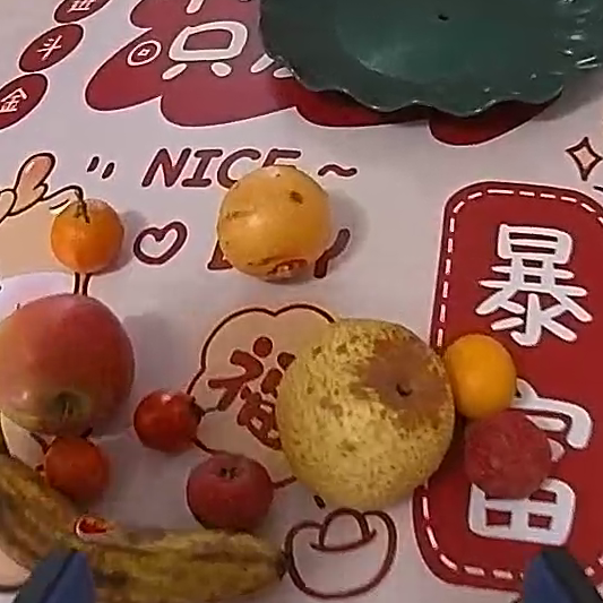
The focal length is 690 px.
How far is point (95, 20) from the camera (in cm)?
50.0
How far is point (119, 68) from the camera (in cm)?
45.6
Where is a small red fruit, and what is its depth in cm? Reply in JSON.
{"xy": [226, 488], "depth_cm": 26.5}
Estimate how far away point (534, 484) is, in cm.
25.6
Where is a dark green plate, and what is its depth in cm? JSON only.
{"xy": [453, 17], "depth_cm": 41.6}
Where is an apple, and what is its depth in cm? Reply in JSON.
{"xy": [57, 360], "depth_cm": 27.5}
